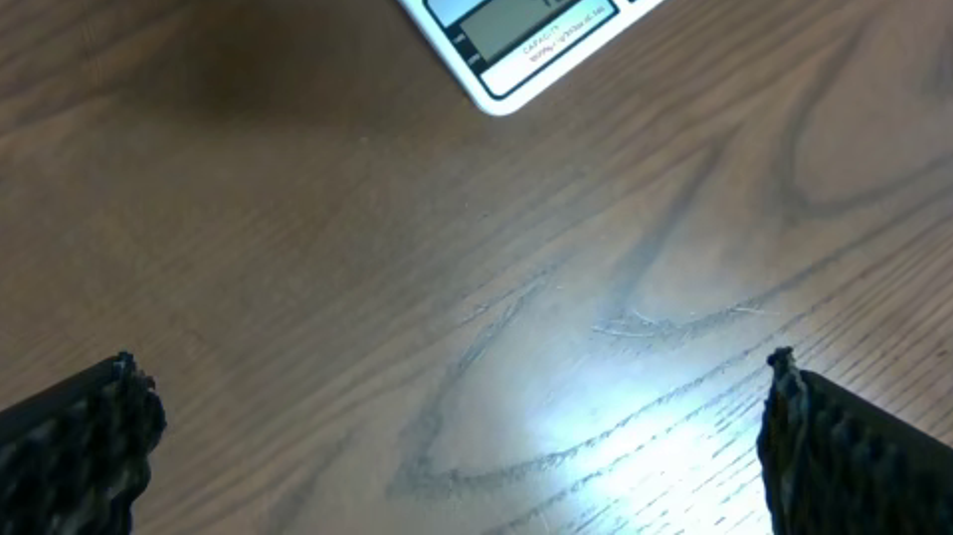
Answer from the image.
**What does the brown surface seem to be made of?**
Wood

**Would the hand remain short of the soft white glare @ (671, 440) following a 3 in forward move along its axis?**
Yes

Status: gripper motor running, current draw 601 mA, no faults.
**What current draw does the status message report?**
601 mA

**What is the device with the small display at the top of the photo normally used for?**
Weighing things

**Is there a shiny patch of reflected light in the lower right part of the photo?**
Yes, there is

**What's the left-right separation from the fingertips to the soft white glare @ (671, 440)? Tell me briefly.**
About 3.6 in to the right, I think.

